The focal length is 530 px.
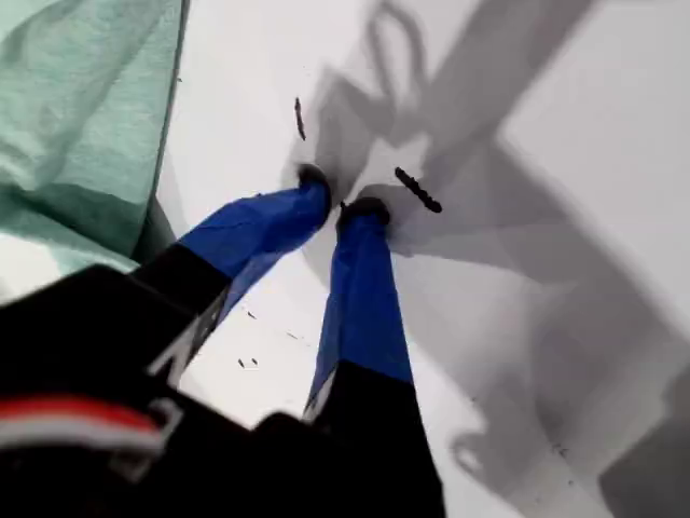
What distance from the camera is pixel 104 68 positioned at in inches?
6.86

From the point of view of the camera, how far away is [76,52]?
17.2 cm

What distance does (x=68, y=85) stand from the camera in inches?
7.17
